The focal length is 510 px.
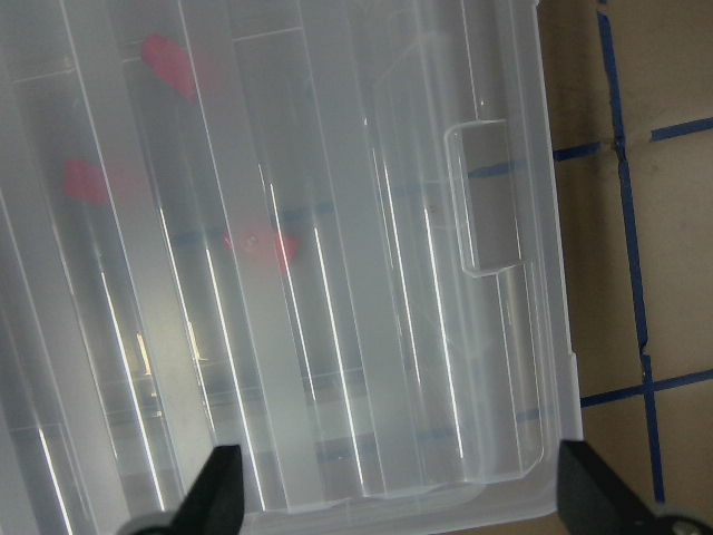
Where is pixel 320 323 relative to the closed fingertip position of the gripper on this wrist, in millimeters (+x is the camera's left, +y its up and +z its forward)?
(51, 4, 325)

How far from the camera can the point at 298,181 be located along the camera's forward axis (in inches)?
18.13

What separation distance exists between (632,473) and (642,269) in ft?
0.696

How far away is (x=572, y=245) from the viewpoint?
481mm

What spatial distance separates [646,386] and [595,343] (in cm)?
7.1

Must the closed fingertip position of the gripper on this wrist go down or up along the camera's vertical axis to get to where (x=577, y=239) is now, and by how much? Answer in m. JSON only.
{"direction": "up", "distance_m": 0.083}

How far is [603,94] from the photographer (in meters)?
0.458

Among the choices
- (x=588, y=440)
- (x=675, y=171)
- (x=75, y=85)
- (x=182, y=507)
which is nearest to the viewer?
(x=182, y=507)

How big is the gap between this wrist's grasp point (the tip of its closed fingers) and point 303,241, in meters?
0.328

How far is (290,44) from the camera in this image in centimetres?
44.1

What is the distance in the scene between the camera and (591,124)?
462 mm

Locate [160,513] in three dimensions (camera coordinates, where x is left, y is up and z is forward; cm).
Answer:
(19.5, -24.0, 49.5)

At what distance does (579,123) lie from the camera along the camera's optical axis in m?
0.462

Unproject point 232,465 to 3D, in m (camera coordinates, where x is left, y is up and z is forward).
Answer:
(0.034, -0.052, 0.134)

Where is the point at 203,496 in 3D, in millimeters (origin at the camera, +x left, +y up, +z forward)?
(36, -53, 117)

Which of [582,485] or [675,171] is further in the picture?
[675,171]

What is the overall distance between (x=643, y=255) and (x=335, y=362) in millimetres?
308

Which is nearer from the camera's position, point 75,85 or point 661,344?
point 75,85

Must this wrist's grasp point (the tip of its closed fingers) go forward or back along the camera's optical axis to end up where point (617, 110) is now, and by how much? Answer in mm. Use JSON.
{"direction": "forward", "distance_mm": 301}

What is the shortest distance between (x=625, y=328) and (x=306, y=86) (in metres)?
0.375

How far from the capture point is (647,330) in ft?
1.632

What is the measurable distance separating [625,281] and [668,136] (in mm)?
137

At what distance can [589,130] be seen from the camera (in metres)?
0.463

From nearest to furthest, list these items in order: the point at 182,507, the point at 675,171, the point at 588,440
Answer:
the point at 182,507 < the point at 675,171 < the point at 588,440

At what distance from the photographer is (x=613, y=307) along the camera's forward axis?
49.2cm

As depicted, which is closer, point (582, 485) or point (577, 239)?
point (582, 485)

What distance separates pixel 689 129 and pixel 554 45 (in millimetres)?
147
